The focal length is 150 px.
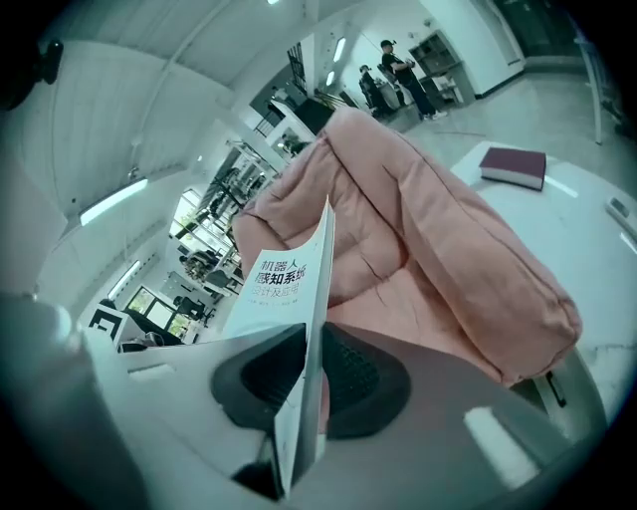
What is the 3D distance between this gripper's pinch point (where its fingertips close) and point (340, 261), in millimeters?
407

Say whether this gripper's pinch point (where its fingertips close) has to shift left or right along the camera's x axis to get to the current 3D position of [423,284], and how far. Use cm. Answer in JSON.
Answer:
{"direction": "right", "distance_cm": 26.7}

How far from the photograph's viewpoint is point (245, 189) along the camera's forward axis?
2.362m

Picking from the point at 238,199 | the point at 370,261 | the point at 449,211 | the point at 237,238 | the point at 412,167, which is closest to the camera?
the point at 449,211

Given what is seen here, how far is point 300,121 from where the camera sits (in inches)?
120.55

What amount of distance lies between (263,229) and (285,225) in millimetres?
90

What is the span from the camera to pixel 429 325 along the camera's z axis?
0.899ft

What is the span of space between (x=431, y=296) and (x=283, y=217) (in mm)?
490

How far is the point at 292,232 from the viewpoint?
1.738 ft

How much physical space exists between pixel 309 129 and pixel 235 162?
7.117 ft

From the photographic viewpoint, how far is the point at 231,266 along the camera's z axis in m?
2.700

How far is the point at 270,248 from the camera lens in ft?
1.719

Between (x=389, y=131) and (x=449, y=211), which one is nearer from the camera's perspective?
(x=449, y=211)

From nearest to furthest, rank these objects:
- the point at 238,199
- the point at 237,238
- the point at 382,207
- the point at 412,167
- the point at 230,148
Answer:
1. the point at 412,167
2. the point at 382,207
3. the point at 237,238
4. the point at 230,148
5. the point at 238,199

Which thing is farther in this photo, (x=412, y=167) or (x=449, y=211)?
(x=412, y=167)

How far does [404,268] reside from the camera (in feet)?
1.263

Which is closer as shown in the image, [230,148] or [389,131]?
[389,131]

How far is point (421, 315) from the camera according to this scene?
11.84 inches

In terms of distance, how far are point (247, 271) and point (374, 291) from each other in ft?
1.422

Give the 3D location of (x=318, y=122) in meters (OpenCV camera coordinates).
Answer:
(0.048, -3.226, 3.140)

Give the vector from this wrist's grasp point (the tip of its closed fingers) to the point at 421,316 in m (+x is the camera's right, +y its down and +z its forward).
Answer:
(0.258, 0.106, 0.193)

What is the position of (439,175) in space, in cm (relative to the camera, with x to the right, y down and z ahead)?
(23.7, -14.2, 22.5)

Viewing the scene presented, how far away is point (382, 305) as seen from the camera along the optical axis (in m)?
0.409

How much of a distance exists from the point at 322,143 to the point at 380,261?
406 millimetres

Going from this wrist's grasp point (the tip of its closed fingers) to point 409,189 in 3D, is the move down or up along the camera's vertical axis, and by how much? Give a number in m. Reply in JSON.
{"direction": "up", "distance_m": 0.180}

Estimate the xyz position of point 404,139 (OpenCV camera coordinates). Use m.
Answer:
(0.201, -0.250, 0.269)

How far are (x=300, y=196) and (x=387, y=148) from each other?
0.287 meters
